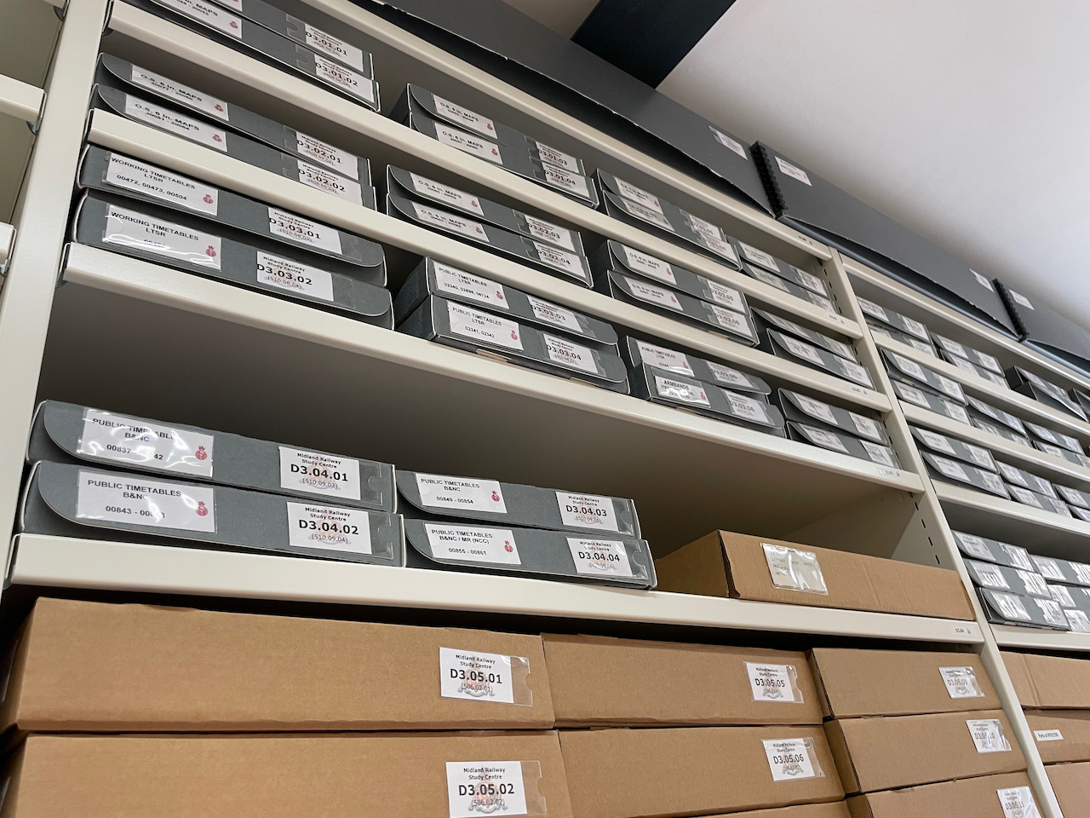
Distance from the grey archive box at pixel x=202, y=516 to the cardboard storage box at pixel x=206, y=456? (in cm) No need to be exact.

7

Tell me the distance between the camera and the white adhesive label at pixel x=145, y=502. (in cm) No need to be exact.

97

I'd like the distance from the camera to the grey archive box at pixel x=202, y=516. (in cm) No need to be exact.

99

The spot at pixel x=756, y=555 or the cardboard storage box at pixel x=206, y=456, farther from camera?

spot at pixel x=756, y=555

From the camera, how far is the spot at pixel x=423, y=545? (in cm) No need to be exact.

114

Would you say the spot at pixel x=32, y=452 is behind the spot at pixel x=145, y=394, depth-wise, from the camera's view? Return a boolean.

False

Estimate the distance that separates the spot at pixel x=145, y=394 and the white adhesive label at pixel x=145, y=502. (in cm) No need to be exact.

41

